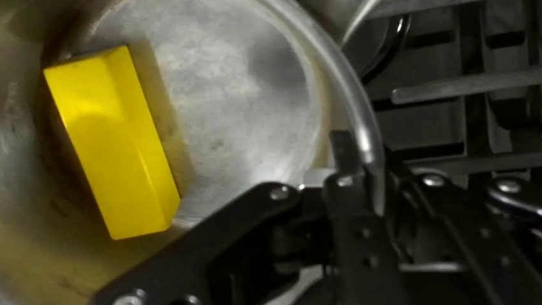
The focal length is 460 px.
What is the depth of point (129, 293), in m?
0.087
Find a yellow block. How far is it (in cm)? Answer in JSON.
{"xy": [115, 143], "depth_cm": 19.9}
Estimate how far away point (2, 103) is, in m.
0.189
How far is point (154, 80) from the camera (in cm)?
21.8
